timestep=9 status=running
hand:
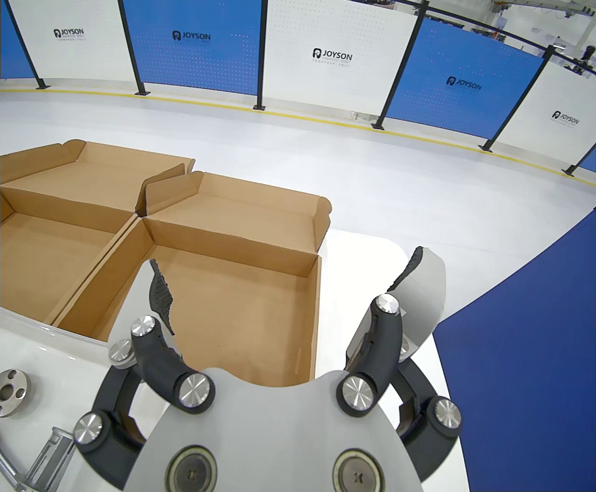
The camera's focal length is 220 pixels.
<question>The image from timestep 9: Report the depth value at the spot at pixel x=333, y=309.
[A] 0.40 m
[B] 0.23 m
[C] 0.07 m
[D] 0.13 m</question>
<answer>[A] 0.40 m</answer>
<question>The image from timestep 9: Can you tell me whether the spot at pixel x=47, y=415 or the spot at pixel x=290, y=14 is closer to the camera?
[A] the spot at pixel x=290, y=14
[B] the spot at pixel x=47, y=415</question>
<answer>[B] the spot at pixel x=47, y=415</answer>
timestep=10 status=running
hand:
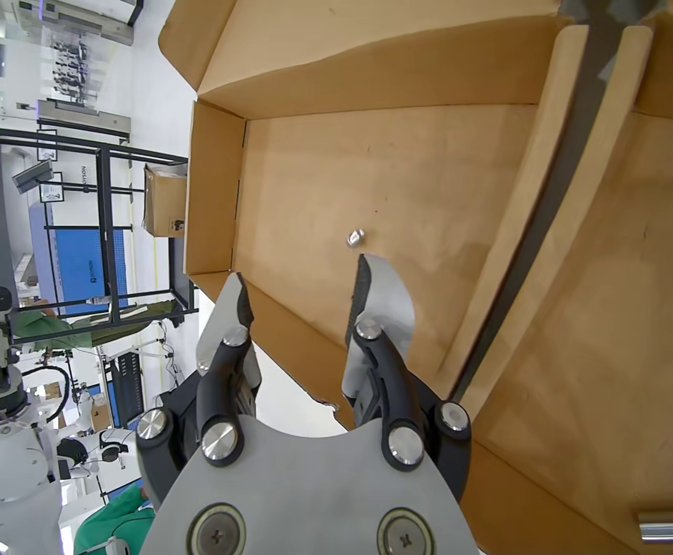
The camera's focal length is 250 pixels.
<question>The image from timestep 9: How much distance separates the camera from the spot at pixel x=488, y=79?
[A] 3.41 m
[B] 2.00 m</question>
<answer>[B] 2.00 m</answer>
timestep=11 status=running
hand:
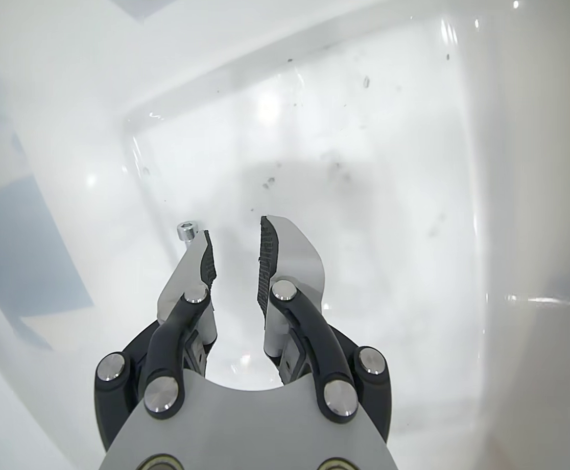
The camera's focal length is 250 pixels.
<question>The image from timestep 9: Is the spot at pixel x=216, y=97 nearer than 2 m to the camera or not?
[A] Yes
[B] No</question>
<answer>[B] No</answer>
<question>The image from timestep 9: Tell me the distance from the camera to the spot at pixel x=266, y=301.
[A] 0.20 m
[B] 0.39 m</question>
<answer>[B] 0.39 m</answer>
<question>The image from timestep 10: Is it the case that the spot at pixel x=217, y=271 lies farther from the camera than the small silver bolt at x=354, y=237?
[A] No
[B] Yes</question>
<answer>[B] Yes</answer>
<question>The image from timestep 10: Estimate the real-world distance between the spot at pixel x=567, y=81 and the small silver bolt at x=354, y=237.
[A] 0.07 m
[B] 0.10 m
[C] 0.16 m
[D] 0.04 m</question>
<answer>[C] 0.16 m</answer>
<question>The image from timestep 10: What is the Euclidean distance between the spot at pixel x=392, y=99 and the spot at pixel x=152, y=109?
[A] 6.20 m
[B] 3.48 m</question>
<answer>[B] 3.48 m</answer>
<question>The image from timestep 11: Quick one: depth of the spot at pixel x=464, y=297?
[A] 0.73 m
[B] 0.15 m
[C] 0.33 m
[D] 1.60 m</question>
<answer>[B] 0.15 m</answer>
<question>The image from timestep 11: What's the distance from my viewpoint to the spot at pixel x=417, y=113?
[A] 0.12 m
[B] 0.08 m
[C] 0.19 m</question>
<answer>[A] 0.12 m</answer>
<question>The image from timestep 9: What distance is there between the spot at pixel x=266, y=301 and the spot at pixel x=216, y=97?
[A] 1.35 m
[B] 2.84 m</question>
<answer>[B] 2.84 m</answer>
